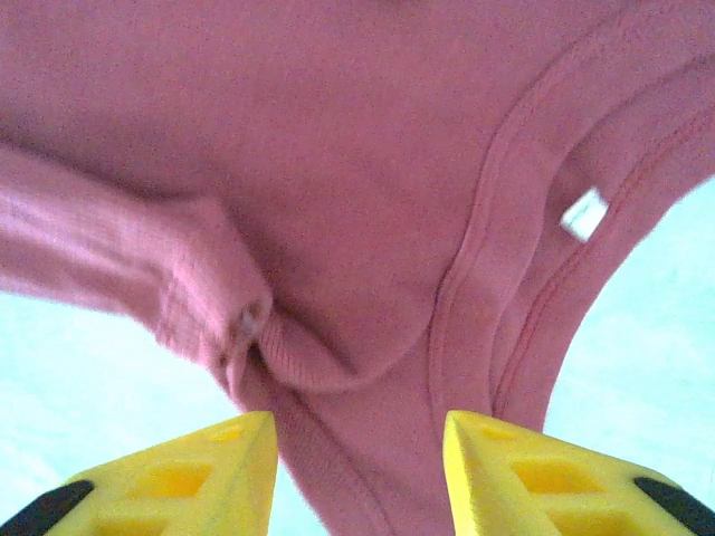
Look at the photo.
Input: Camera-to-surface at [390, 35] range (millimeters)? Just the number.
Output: 116
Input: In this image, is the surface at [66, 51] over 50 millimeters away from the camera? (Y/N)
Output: Y.
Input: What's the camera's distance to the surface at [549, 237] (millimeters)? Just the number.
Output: 133
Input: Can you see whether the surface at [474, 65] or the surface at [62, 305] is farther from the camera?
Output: surface at [62, 305]
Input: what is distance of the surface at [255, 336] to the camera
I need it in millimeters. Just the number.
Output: 129
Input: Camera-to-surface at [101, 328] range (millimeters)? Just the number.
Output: 146
